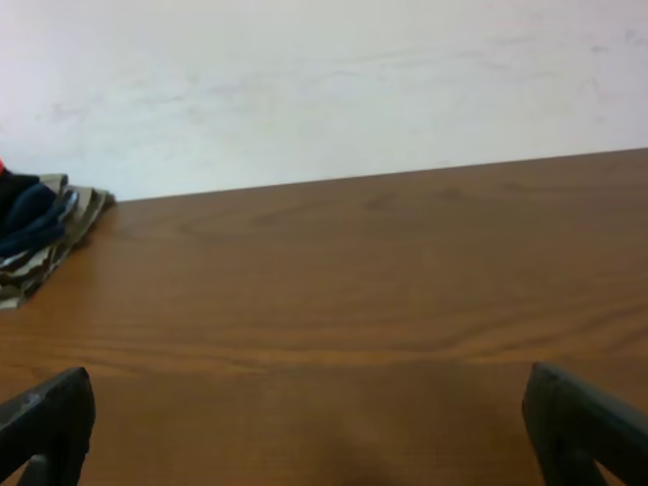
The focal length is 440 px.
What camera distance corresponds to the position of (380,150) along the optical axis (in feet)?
1.921

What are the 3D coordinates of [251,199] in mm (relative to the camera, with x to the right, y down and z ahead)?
(-99, -60, 594)

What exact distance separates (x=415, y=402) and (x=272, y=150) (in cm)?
40.6

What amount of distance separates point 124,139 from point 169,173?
75 mm

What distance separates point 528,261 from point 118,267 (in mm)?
425

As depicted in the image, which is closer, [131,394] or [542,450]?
[542,450]

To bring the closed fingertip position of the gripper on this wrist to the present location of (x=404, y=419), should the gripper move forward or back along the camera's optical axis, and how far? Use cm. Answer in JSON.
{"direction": "forward", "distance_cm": 18.6}

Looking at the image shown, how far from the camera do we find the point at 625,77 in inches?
20.77

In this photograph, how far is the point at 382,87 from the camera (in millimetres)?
542

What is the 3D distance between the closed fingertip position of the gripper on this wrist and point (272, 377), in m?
0.240

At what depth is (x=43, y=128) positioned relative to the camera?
1.974 feet

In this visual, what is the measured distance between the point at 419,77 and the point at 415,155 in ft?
0.328

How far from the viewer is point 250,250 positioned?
1.581 feet

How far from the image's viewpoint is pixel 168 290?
0.434m

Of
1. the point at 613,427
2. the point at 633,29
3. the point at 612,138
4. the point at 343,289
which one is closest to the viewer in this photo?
the point at 613,427

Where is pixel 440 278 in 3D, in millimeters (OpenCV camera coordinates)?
(105, 32, 400)

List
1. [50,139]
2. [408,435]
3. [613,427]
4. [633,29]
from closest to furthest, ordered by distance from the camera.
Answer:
[613,427], [408,435], [633,29], [50,139]

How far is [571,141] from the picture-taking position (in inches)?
22.44

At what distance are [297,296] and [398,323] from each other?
9.7 centimetres

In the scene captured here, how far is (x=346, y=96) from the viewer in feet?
1.805

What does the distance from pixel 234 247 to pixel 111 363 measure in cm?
18.2

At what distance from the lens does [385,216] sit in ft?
1.664

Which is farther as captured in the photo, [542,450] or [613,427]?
[542,450]

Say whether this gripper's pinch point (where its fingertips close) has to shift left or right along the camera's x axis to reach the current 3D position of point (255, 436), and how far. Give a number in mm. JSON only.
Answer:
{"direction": "left", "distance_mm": 40}

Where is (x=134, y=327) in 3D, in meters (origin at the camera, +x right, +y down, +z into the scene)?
(-0.172, 0.077, 0.390)

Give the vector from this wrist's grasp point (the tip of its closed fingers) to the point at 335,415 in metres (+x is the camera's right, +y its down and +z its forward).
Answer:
(0.012, 0.079, 0.193)

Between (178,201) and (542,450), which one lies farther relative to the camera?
(178,201)
